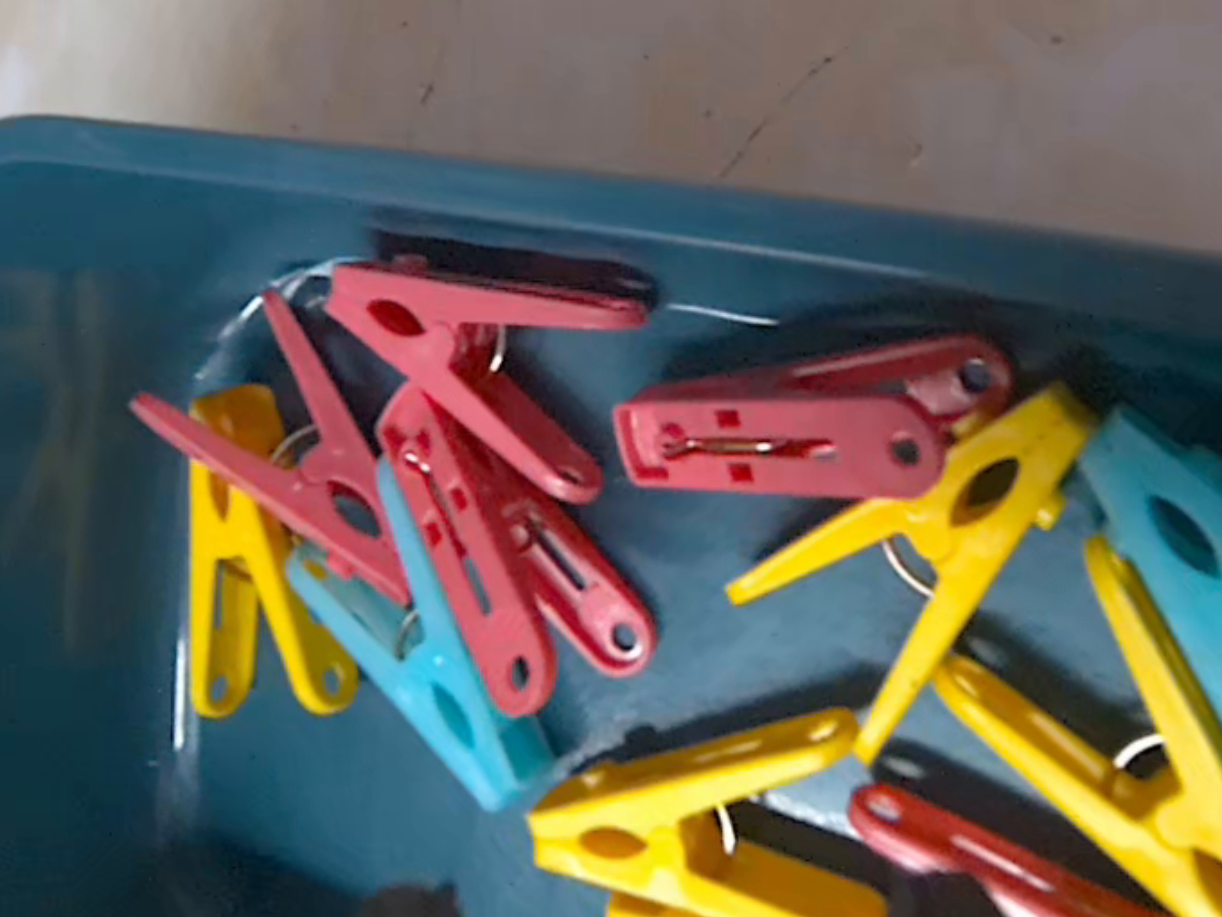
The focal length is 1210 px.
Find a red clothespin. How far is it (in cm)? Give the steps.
Position in the image: (847, 423)
Opposite edges: (626, 467), (1004, 404)
Apparent span = √((1004 - 626)² + (467 - 404)²) = 383 px
Real span ≈ 5.5 cm
Distance from the camera = focal length × real span / apparent span = 1210 × 5.5 / 383 = 17.4 cm
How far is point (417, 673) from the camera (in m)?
0.202
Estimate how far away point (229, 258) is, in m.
0.215
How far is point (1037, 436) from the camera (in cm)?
15.8
